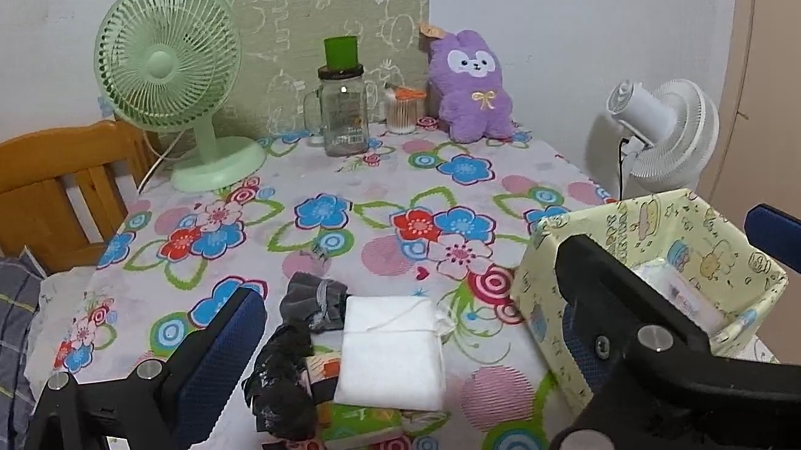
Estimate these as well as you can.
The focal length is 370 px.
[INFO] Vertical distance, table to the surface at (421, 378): 43 millimeters
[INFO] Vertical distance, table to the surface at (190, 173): 19 millimeters
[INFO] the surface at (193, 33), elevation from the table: 236 millimeters
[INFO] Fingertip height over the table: 164 millimeters
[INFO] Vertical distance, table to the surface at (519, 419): 0 millimeters
